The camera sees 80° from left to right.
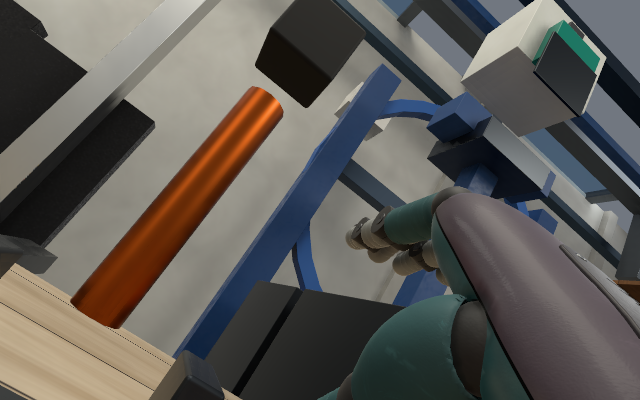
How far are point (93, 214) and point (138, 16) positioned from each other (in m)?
1.344

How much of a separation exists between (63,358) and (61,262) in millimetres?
2276

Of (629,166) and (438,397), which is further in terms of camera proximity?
(629,166)

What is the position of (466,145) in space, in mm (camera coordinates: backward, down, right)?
(-985, -140, 377)

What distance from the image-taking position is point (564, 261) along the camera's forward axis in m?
0.093

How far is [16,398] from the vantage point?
0.162 meters

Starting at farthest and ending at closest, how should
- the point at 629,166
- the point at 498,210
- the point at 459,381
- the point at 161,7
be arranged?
the point at 629,166 > the point at 161,7 > the point at 498,210 > the point at 459,381

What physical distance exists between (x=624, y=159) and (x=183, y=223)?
2554 mm

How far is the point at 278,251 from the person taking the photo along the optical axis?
4.638 feet

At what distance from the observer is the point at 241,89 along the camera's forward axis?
107.61 inches

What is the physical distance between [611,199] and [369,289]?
8.774ft

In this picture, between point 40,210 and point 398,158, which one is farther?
point 398,158

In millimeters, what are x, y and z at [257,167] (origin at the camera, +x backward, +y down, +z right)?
(-2687, -228, -439)

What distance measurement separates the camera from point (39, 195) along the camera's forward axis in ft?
3.565

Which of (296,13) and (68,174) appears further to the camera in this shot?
(68,174)

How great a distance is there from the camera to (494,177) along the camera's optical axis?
1.018 meters

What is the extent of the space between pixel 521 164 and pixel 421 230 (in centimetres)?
93.6

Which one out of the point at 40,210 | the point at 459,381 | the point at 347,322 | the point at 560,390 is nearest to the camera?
the point at 560,390

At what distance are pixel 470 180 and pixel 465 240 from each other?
954 mm

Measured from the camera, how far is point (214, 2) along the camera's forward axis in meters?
1.290

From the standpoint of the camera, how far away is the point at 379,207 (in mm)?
1663

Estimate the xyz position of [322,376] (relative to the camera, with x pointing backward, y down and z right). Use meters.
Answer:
(-0.510, 0.235, 0.003)

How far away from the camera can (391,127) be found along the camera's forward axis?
3153 millimetres
